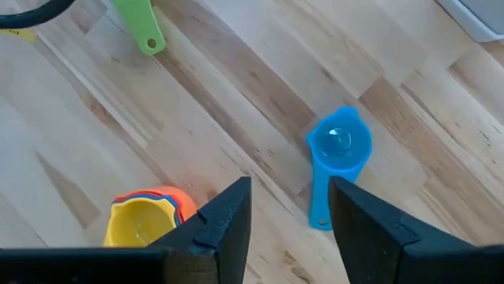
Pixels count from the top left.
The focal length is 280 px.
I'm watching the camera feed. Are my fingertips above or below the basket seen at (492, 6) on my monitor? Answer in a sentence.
In the picture, the fingertips are below the basket seen at (492, 6).
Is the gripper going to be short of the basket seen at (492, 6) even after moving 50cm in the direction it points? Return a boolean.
false
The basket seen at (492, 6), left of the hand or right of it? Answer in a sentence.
In the photo, the basket seen at (492, 6) is found to the right of the gripper.
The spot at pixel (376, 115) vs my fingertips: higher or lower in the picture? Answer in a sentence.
The spot at pixel (376, 115) is higher in the picture.
